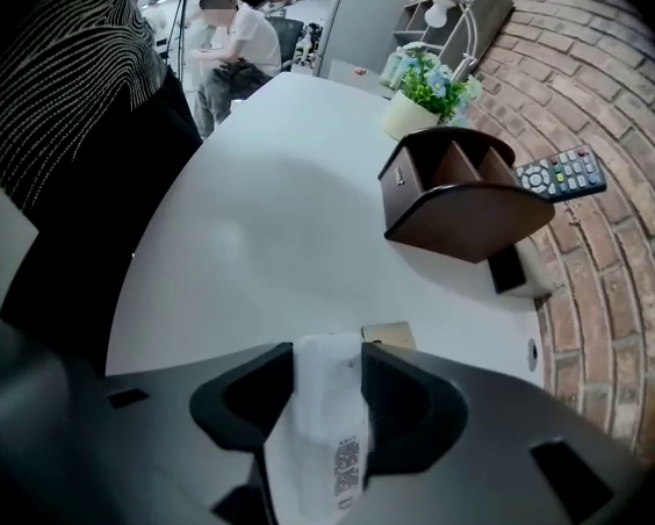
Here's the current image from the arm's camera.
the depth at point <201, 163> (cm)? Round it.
17 cm.
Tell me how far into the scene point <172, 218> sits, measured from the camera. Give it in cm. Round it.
Close to 13 cm.
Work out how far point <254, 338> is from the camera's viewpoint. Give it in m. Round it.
That's 0.11 m.
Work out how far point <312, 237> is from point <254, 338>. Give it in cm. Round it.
Roughly 10 cm.
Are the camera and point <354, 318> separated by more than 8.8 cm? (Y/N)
Y
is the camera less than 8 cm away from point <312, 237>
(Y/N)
N
